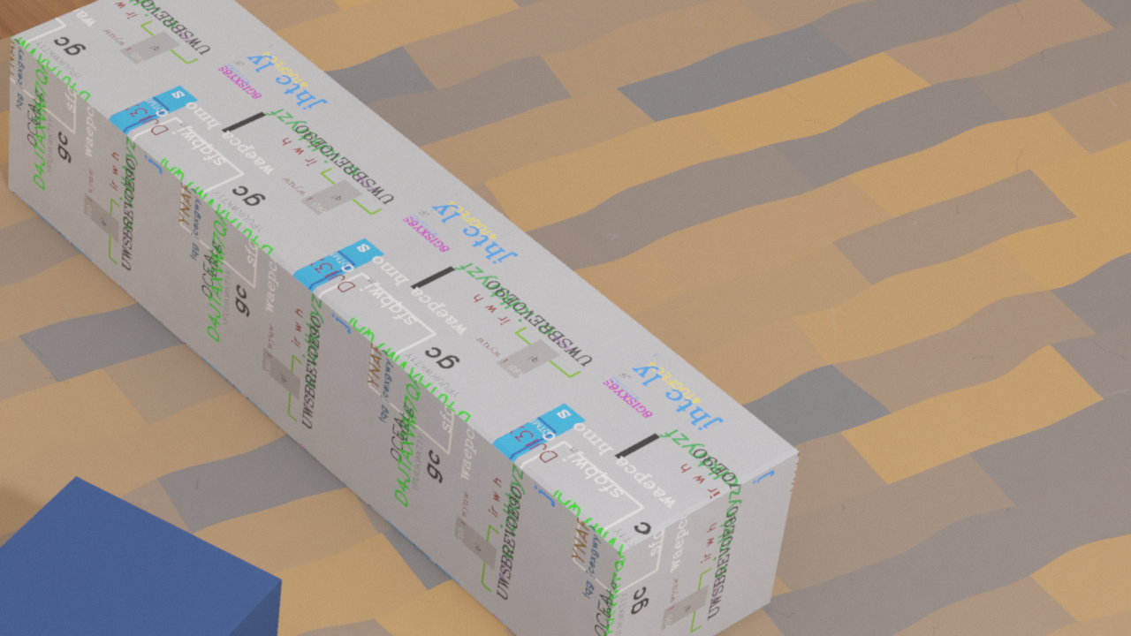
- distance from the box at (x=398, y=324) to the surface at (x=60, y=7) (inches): 44.6
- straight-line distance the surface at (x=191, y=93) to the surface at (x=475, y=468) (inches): 4.3
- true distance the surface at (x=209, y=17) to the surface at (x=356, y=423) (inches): 4.0
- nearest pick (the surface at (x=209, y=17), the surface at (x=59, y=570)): surface at (x=59, y=570)
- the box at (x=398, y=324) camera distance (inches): 28.5
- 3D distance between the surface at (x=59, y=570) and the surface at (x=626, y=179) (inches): 8.1
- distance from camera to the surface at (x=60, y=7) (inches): 72.0
